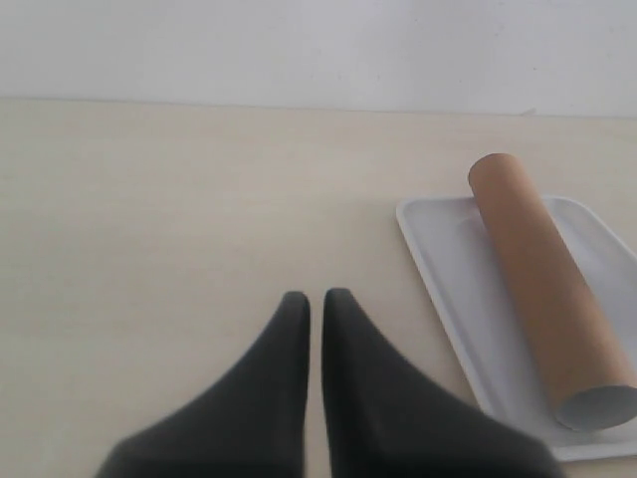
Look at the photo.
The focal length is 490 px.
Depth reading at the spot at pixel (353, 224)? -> 456mm.
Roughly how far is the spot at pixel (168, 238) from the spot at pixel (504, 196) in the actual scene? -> 288mm.
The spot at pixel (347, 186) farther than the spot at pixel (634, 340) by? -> 153mm.
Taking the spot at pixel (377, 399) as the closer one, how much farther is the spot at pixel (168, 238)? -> 351mm.
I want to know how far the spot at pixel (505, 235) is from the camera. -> 394mm.
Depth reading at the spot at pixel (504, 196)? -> 418mm.
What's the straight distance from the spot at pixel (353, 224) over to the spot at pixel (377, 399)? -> 388mm.
